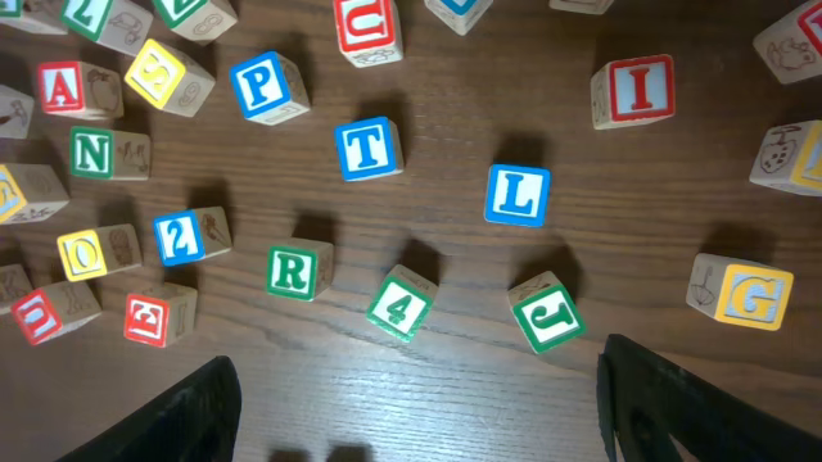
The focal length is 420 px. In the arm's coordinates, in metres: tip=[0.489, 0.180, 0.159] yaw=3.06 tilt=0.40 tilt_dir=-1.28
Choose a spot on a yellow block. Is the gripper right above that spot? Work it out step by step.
Yellow block: at (78, 244)
Going straight down, the gripper lands at: (448, 270)
Offset right in the image ≈ -0.229 m
Offset up in the image ≈ 0.014 m
Image right, in the arm's axes = (cos(yaw), sin(yaw)) = (cos(3.06), sin(3.06)) = (-0.997, 0.082)
Image up, in the arm's axes = (-sin(yaw), cos(yaw)) = (-0.082, -0.997)
Move = offset right · image right + offset up · image up = -0.229 · (-0.997, 0.082) + 0.014 · (-0.082, -0.997) = (0.227, -0.033) m
Target = tip + move = (0.489, 0.180) + (0.227, -0.033) = (0.716, 0.147) m
Length of the move = √(0.227² + (-0.033)²) = 0.229 m
Lined up (within 0.02 m)? 0.229 ≥ 0.02, so no
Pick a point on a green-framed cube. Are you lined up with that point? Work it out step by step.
Green-framed cube: at (301, 257)
Going straight down, the gripper lands at: (448, 270)
Offset right in the image ≈ -0.082 m
Offset up in the image ≈ 0.010 m
Image right, in the arm's axes = (cos(yaw), sin(yaw)) = (cos(3.06), sin(3.06)) = (-0.997, 0.082)
Image up, in the arm's axes = (-sin(yaw), cos(yaw)) = (-0.082, -0.997)
Move = offset right · image right + offset up · image up = -0.082 · (-0.997, 0.082) + 0.010 · (-0.082, -0.997) = (0.081, -0.017) m
Target = tip + move = (0.489, 0.180) + (0.081, -0.017) = (0.570, 0.163) m
Length of the move = √(0.081² + (-0.017)²) = 0.083 m
Lined up (within 0.02 m)? 0.083 ≥ 0.02, so no
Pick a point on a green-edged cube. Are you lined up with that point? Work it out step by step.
Green-edged cube: at (403, 302)
Going straight down, the gripper lands at: (448, 270)
Offset right in the image ≈ -0.023 m
Offset up in the image ≈ -0.014 m
Image right, in the arm's axes = (cos(yaw), sin(yaw)) = (cos(3.06), sin(3.06)) = (-0.997, 0.082)
Image up, in the arm's axes = (-sin(yaw), cos(yaw)) = (-0.082, -0.997)
Move = offset right · image right + offset up · image up = -0.023 · (-0.997, 0.082) + (-0.014) · (-0.082, -0.997) = (0.024, 0.012) m
Target = tip + move = (0.489, 0.180) + (0.024, 0.012) = (0.513, 0.192) m
Length of the move = √(0.024² + 0.012²) = 0.027 m
Lined up (within 0.02 m)? 0.027 ≥ 0.02, so no
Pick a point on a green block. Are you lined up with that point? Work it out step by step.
Green block: at (93, 140)
Going straight down, the gripper lands at: (448, 270)
Offset right in the image ≈ -0.213 m
Offset up in the image ≈ 0.078 m
Image right, in the arm's axes = (cos(yaw), sin(yaw)) = (cos(3.06), sin(3.06)) = (-0.997, 0.082)
Image up, in the arm's axes = (-sin(yaw), cos(yaw)) = (-0.082, -0.997)
Move = offset right · image right + offset up · image up = -0.213 · (-0.997, 0.082) + 0.078 · (-0.082, -0.997) = (0.206, -0.095) m
Target = tip + move = (0.489, 0.180) + (0.206, -0.095) = (0.695, 0.085) m
Length of the move = √(0.206² + (-0.095)²) = 0.227 m
Lined up (within 0.02 m)? 0.227 ≥ 0.02, so no
